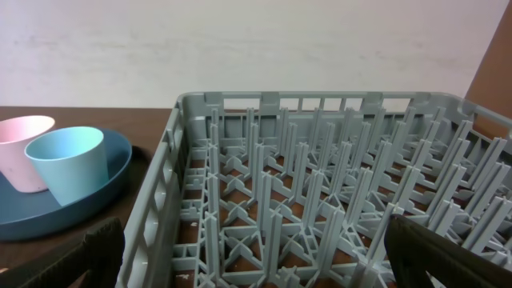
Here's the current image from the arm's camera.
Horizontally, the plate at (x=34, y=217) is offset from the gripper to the left.
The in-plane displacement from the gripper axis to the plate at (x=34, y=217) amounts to 21.4 centimetres left and 9.9 centimetres down.
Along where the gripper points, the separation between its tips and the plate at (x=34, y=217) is 12.4 centimetres.
